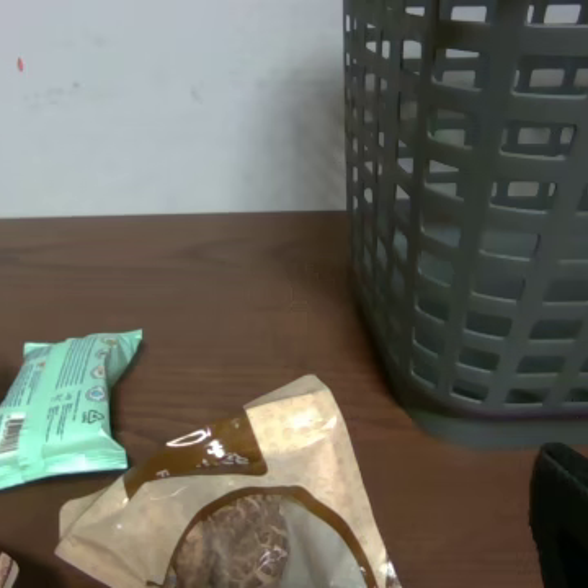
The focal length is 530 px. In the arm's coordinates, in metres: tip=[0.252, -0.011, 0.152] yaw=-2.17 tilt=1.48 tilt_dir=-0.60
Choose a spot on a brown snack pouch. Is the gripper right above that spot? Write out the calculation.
Brown snack pouch: pixel (240, 513)
Where the gripper would land: below the picture
Gap right in the picture ≈ 0.002 m
Gap up in the picture ≈ 0.084 m
Picture right, in the arm's axes = (cos(yaw), sin(yaw)) = (cos(-2.17), sin(-2.17)) = (-0.564, -0.826)
Picture up, in the arm's axes = (-sin(yaw), cos(yaw)) = (0.826, -0.564)
Move = gap right · picture right + gap up · picture up = 0.002 · (-0.564, -0.826) + 0.084 · (0.826, -0.564) = (0.068, -0.049) m
New position = tip + move = (0.252, -0.011) + (0.068, -0.049) = (0.320, -0.060) m
Distance to move = √(0.068² + (-0.049)²) = 0.084 m
Lined up (within 0.02 m)? 0.084 ≥ 0.02, so no
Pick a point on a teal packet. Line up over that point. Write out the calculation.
Teal packet: pixel (49, 438)
Where the gripper would land: below the picture
Gap right in the picture ≈ -0.101 m
Gap up in the picture ≈ 0.141 m
Picture right, in the arm's axes = (cos(yaw), sin(yaw)) = (cos(-2.17), sin(-2.17)) = (-0.564, -0.826)
Picture up, in the arm's axes = (-sin(yaw), cos(yaw)) = (0.826, -0.564)
Move = gap right · picture right + gap up · picture up = -0.101 · (-0.564, -0.826) + 0.141 · (0.826, -0.564) = (0.173, 0.004) m
New position = tip + move = (0.252, -0.011) + (0.173, 0.004) = (0.425, -0.007) m
Distance to move = √(0.173² + 0.004²) = 0.173 m
Already lined up (within 0.02 m)? 0.173 ≥ 0.02, so no
